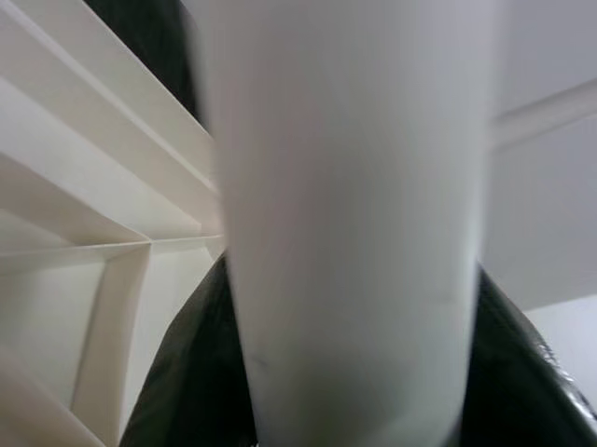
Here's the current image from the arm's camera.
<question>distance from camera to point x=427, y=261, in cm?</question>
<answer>About 6.7 cm</answer>
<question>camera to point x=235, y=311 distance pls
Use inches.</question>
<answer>About 2.5 in</answer>
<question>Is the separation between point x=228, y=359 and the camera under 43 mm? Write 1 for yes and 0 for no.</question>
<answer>0</answer>
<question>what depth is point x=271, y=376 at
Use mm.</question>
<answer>About 63 mm</answer>
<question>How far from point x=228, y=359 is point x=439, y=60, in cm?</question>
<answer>About 5.9 cm</answer>
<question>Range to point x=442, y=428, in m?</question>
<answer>About 0.060 m</answer>
